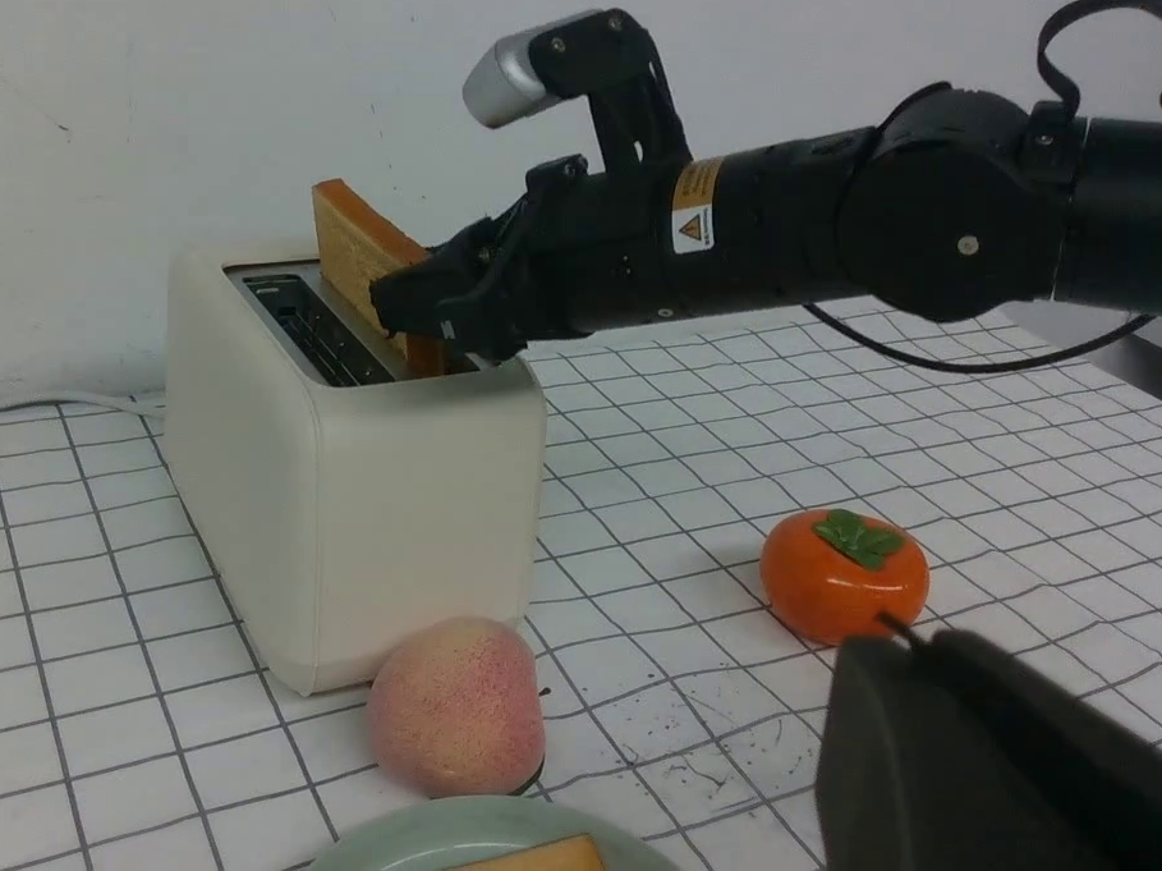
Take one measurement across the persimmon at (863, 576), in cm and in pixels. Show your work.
Actual size ≈ 8.6 cm
Endpoints: (762, 576), (928, 576)
Apparent size = 928 − 762 = 166 px
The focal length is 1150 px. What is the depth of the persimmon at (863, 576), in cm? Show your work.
Distance from the camera = focal length × actual size / apparent size = 1150 × 8.6 / 166 = 59.6 cm
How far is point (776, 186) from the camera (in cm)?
38.0
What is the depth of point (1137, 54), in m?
1.045
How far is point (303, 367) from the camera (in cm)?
50.3
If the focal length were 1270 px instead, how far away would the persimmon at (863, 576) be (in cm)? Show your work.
Distance from the camera = focal length × actual size / apparent size = 1270 × 8.6 / 166 = 65.8 cm
